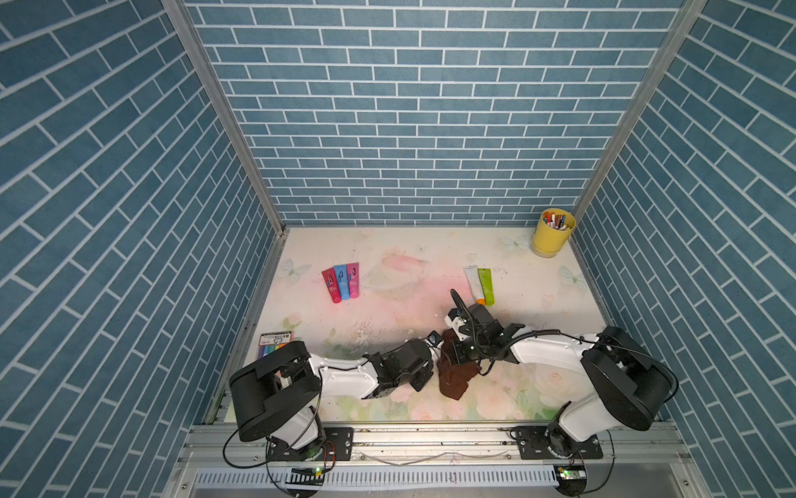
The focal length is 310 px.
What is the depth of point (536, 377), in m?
0.861
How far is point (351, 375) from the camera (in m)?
0.554
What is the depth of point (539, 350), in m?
0.579
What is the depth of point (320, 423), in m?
0.667
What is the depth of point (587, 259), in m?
1.175
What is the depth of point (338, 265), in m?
1.112
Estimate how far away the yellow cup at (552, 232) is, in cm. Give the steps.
Opposite edges: (535, 227), (568, 238)
Real span ≈ 11.7 cm
Span in pixels = √((568 − 535)² + (238 − 227)²) = 35 px
Depth = focal length × real span / span in pixels = 310 × 11.7 / 35 = 103.6 cm
